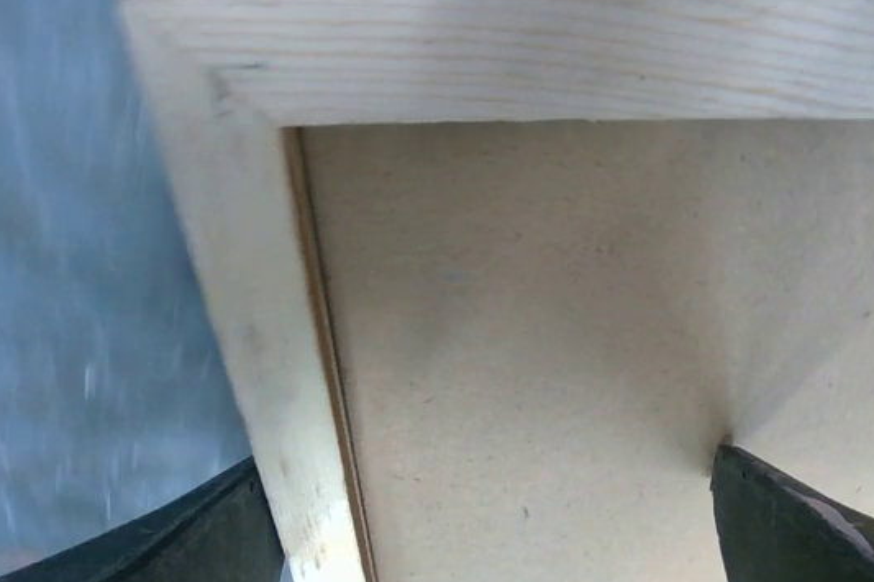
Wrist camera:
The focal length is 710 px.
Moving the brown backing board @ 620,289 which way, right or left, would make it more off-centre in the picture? right
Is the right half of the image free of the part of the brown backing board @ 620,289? no
